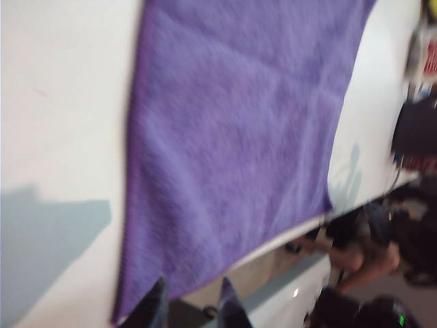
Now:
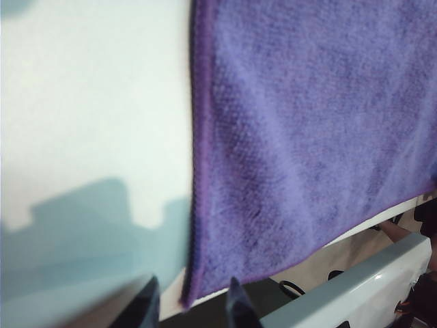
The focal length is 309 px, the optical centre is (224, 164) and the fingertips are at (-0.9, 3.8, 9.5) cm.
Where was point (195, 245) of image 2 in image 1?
[124, 272]
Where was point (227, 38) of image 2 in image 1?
[152, 125]
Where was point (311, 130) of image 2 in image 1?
[216, 179]
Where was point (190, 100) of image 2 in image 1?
[124, 168]
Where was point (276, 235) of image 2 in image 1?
[191, 260]
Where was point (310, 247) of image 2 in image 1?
[219, 268]
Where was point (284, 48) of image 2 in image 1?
[193, 127]
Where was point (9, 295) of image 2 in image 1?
out of view
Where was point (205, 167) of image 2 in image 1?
[134, 213]
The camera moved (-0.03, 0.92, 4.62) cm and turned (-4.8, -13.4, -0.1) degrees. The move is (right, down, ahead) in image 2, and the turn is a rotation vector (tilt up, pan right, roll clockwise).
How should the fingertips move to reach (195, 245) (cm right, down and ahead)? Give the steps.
Same point in image 1: (124, 272)
Lens distortion: small
With the camera's turn undone = (124, 272) rotated by (4.8, 13.4, 0.1) degrees = (201, 239)
Parallax in x = 201 - 195 = 6 px, too small to triangulate
Depth by eye ≈ 11.7 cm
Right of the camera = (x - centre x) * depth / focal length = (195 - 224) * 11.7 / 309 = -1.1 cm
Down from the camera = (y - centre y) * depth / focal length = (245 - 164) * 11.7 / 309 = 3.1 cm
From the fingertips = (right, down, depth) - fingertips = (-1.1, 3.1, 11.7) - (-0.9, 3.8, 9.5) = (-0.2, -0.7, 2.2) cm
If I closed now, would that point be between the fingertips? no
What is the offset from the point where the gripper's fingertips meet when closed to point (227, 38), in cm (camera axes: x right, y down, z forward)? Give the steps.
Same point in image 1: (152, 125)
Lens distortion: small
With the camera's turn undone = (152, 125) rotated by (4.8, 13.4, 0.1) degrees = (225, 100)
Parallax in y = 100 - 38 = 62 px
Pixels from centre = 100 - 164 = -64 px
Depth = (focal length * move down - pixels from centre * move ahead) / parallax = (309 * 0.92 - (-64) * 4.62) / 62 = (284.28 - (-295.68)) / 62 = 579.96 / 62 = 9.4 cm
Right of the camera = (x - centre x) * depth / focal length = (227 - 224) * 9.4 / 309 = 0.1 cm
Down from the camera = (y - centre y) * depth / focal length = (38 - 164) * 9.4 / 309 = -3.8 cm
From the fingertips = (right, down, depth) - fingertips = (0.1, -3.8, 9.4) - (-0.9, 3.8, 9.5) = (1.0, -7.6, -0.1) cm
If I closed now, would that point be between the fingertips? no
